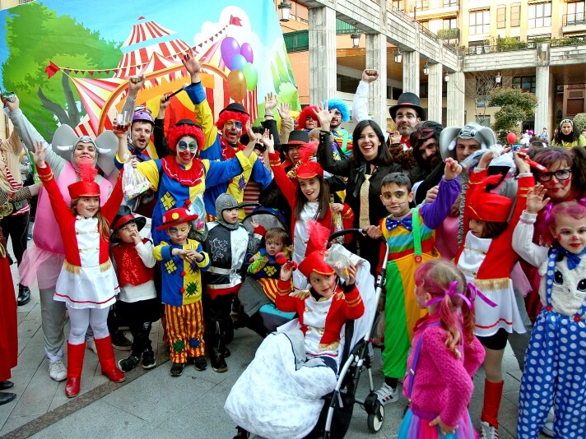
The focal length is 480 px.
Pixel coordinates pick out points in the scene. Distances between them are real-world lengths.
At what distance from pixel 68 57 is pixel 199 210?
234 centimetres

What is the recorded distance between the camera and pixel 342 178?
4508mm

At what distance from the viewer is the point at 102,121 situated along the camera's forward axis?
5.28 metres

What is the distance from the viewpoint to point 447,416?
217cm

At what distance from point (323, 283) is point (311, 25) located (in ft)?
42.8

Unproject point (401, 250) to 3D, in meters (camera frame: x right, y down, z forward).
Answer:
(0.77, 0.22, 3.47)

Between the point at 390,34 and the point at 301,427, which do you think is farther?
the point at 390,34

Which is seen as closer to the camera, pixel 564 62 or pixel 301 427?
pixel 301 427

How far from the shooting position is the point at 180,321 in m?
4.02

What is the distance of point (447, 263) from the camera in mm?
2389

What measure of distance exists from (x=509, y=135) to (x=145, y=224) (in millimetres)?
3387

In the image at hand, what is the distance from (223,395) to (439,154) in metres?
2.59

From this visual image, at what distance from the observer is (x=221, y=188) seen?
15.5 ft

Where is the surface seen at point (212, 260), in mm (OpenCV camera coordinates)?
(-695, 352, 4130)

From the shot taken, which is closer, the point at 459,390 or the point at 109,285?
the point at 459,390

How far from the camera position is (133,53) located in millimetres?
5487

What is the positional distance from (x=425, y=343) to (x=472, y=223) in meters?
1.08

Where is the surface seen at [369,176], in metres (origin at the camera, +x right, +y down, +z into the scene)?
(0.65, -0.37, 4.14)

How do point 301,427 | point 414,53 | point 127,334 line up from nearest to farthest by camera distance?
point 301,427
point 127,334
point 414,53

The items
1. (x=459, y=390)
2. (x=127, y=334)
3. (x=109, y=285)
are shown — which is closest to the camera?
(x=459, y=390)

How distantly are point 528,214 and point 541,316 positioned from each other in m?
0.59

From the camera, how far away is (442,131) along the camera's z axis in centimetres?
388

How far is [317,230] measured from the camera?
312 cm
